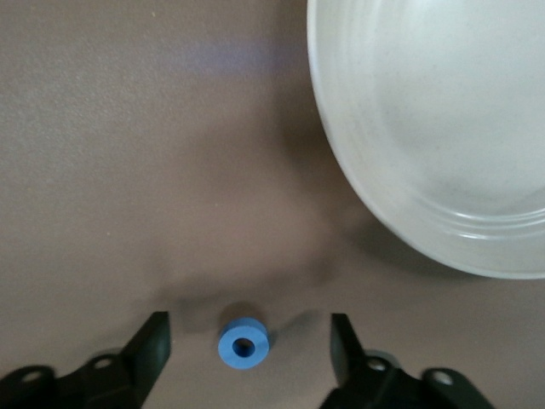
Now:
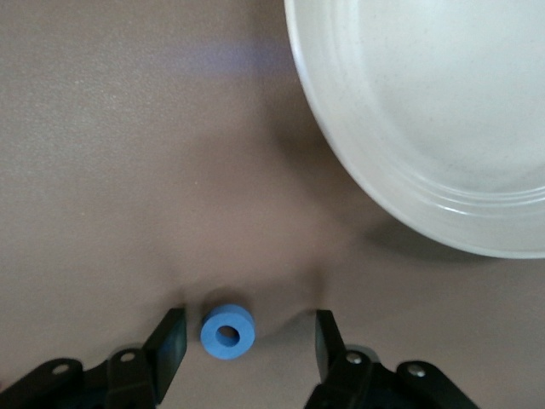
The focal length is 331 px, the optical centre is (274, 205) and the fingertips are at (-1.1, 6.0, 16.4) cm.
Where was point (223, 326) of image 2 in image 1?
[239, 338]
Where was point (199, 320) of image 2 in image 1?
[216, 333]
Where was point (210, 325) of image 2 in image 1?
[227, 337]
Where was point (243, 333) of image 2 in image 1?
[258, 345]
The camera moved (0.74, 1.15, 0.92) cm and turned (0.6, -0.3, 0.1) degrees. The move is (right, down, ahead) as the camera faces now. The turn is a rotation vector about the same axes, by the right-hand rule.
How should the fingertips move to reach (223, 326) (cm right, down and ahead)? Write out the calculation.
Match in image 1: (239, 338)
Lens distortion: small
Corrected for the turn = (239, 338) rotated by (-0.6, 0.3, -0.1) degrees = (241, 342)
Parallax in x = 241 − 223 = 18 px
Pixels from centre = 241 − 274 = -33 px
Depth = (focal length × move right − pixels from centre × move ahead) ÷ parallax = (331 × 0.74 − (-33) × 0.92) ÷ 18 = (244.94 − (-30.36)) ÷ 18 = 275.3 ÷ 18 = 15.3 cm
Right of the camera = (x − centre x) × depth ÷ focal length = (223 − 274) × 15.3 ÷ 331 = -2.4 cm
Down from the camera = (y − centre y) × depth ÷ focal length = (326 − 205) × 15.3 ÷ 331 = 5.6 cm
From the fingertips = (right, down, depth) − fingertips = (-2.4, 5.6, 15.3) − (-1.1, 6.0, 16.4) = (-1.3, -0.4, -1.1) cm
Is that point where the fingertips would close? yes
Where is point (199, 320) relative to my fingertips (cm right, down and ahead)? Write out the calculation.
Match in image 1: (216, 333)
Lens distortion: small
Corrected for the turn = (216, 333) rotated by (-0.6, 0.3, -0.1) degrees = (218, 337)
Parallax in x = 218 − 199 = 19 px
Pixels from centre = 218 − 274 = -56 px
Depth = (focal length × move right − pixels from centre × move ahead) ÷ parallax = (331 × 0.74 − (-56) × 0.92) ÷ 19 = (244.94 − (-51.52)) ÷ 19 = 296.46 ÷ 19 = 15.6 cm
Right of the camera = (x − centre x) × depth ÷ focal length = (199 − 274) × 15.6 ÷ 331 = -3.5 cm
Down from the camera = (y − centre y) × depth ÷ focal length = (320 − 205) × 15.6 ÷ 331 = 5.4 cm
From the fingertips = (right, down, depth) − fingertips = (-3.5, 5.4, 15.6) − (-1.1, 6.0, 16.4) = (-2.4, -0.6, -0.8) cm
Is that point where the fingertips would close? maybe
